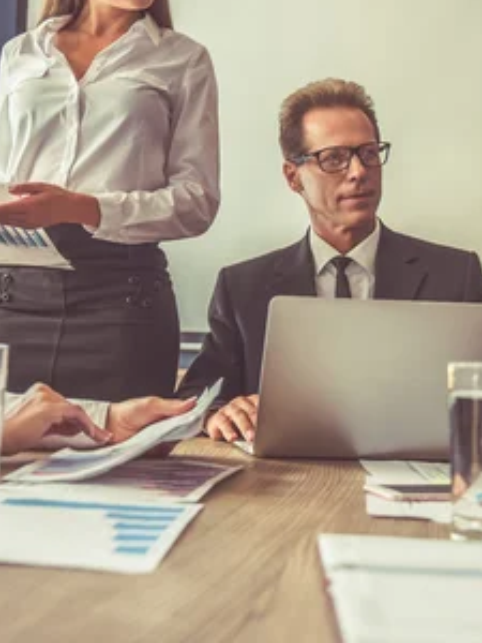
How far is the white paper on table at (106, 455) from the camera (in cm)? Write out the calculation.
Edge pixels: (4, 480), (221, 386)
Physical size ≈ 24.9 cm
Size in pixels = sqrt((221 - 4)^2 + (480 - 386)^2) = 236 px
Focal length ≈ 1050 px
Depth = focal length * physical size / size in pixels = 1050 * 24.9 / 236 = 110.8 cm
